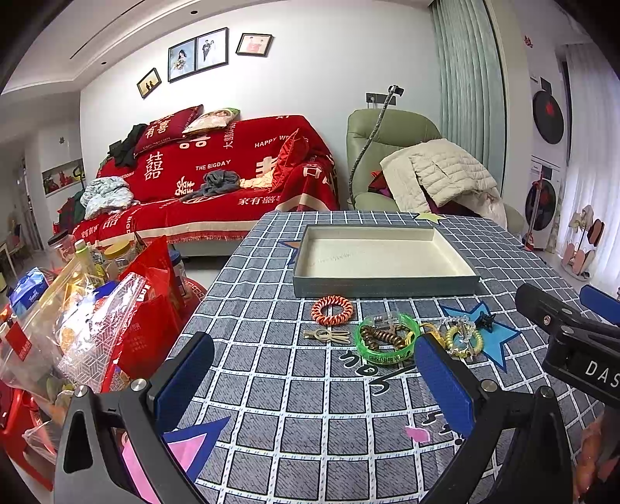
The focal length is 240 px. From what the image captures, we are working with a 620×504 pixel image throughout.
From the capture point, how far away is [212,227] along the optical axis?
1.256m

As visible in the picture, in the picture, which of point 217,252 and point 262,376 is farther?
point 217,252

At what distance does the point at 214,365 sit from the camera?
23.6cm

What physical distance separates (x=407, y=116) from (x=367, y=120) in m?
0.333

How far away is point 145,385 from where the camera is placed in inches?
2.37

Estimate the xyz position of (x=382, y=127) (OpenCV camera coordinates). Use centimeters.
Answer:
(46.4, -91.5, 135.1)

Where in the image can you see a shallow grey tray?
[383, 285]

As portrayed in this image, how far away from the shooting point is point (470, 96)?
106.6 centimetres

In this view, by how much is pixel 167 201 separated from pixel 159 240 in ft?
3.882

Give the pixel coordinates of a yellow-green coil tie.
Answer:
(458, 341)

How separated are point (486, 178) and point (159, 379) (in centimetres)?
120.1

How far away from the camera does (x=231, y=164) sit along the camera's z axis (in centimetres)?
164.7

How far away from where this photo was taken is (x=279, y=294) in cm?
35.4

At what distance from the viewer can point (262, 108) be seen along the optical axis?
1.699 meters

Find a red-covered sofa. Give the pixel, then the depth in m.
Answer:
[217,174], 1.429 m

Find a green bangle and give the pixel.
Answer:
(387, 342)

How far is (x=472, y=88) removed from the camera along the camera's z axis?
100.3cm

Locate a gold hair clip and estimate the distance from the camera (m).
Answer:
(324, 335), 0.277 m

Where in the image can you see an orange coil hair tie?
(333, 310)

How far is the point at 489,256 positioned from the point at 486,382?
0.500 metres

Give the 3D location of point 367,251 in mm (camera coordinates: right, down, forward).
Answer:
(106, -27, 456)

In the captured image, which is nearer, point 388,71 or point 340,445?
point 340,445
